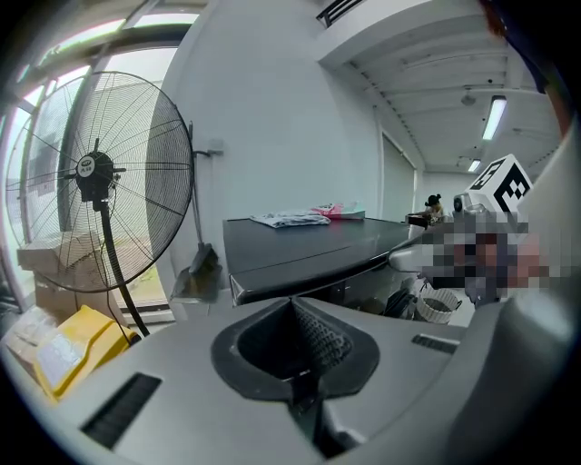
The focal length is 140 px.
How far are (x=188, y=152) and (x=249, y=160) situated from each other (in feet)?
1.19

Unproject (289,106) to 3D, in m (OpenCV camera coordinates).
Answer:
(-0.003, -0.934, 0.836)

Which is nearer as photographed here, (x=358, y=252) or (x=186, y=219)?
(x=358, y=252)

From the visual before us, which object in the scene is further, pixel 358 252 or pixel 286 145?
pixel 286 145

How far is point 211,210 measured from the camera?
27.75 inches

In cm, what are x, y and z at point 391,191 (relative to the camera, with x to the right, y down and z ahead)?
(207.2, -78.2, 236.0)

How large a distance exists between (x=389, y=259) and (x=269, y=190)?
835 millimetres

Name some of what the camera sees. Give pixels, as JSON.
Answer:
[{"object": "standing fan", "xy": [92, 173]}]

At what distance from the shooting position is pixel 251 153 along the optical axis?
2.530 ft

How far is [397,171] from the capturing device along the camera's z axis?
247.7cm

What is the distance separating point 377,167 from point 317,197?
4.415ft

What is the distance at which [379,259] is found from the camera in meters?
0.16

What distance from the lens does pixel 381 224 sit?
0.42m

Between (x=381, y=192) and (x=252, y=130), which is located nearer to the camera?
(x=252, y=130)

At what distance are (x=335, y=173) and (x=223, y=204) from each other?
101.9 centimetres

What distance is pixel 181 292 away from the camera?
504 mm

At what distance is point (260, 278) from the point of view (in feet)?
0.41

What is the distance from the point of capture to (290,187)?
0.97 m
